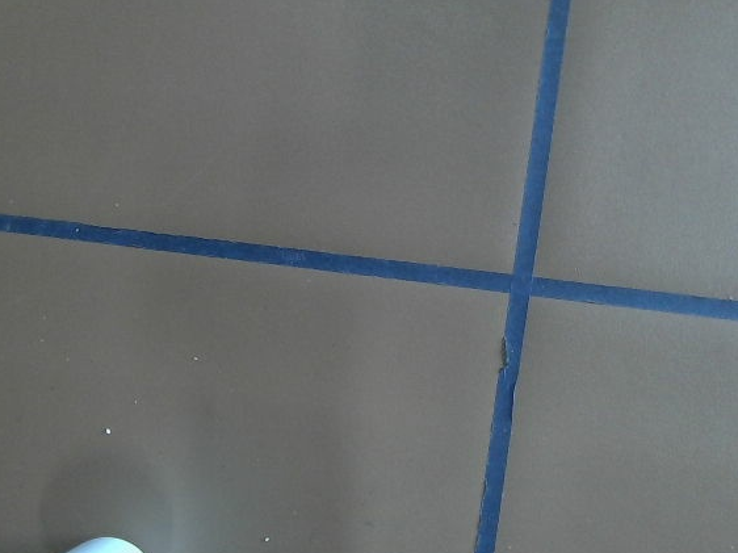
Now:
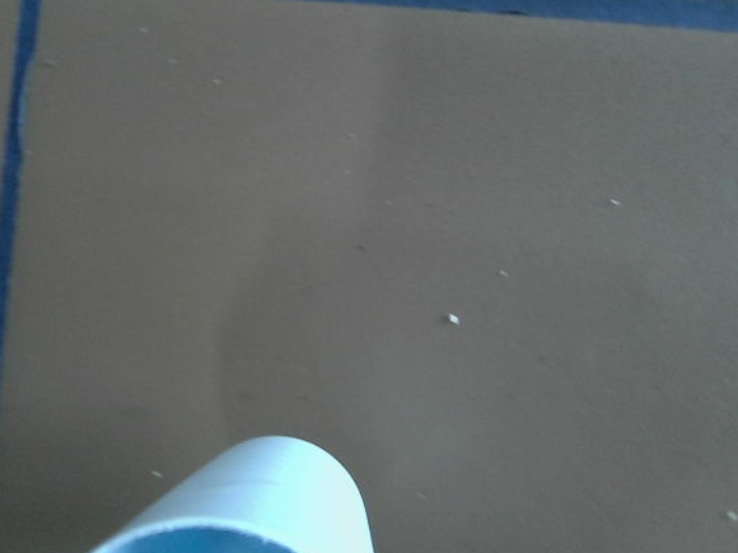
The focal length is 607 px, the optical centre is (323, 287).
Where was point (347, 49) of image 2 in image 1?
[36, 261]
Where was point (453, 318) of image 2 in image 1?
[109, 430]
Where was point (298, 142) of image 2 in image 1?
[8, 319]
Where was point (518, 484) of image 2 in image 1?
[153, 532]
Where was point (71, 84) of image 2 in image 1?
out of view
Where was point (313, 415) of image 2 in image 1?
[26, 497]
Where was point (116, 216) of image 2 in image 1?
out of view
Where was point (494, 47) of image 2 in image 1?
[123, 264]
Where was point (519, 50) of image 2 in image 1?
[137, 266]
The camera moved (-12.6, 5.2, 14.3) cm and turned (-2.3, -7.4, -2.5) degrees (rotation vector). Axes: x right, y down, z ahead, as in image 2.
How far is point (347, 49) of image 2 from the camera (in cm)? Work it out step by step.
In image 1: (36, 261)
Lens distortion: small
With the camera's turn undone = (36, 261) rotated by (2.3, 7.4, 2.5) degrees = (128, 228)
Parallax in x = 128 − 347 = -219 px
Pixels from centre = 128 − 323 = -195 px
Depth = (focal length × move right − pixels from centre × move ahead) / parallax = (607 × (-12.6) − (-195) × 14.3) / (-219) = (-7648.2 − (-2788.5)) / (-219) = -4859.7 / (-219) = 22.2 cm
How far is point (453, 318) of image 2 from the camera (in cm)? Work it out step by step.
In image 1: (109, 430)
Lens distortion: small
With the camera's turn undone = (109, 430) rotated by (2.3, 7.4, 2.5) degrees = (190, 392)
Parallax in x = 190 − 453 = -263 px
Pixels from centre = 190 − 323 = -133 px
Depth = (focal length × move right − pixels from centre × move ahead) / parallax = (607 × (-12.6) − (-133) × 14.3) / (-263) = (-7648.2 − (-1901.9)) / (-263) = -5746.3 / (-263) = 21.8 cm
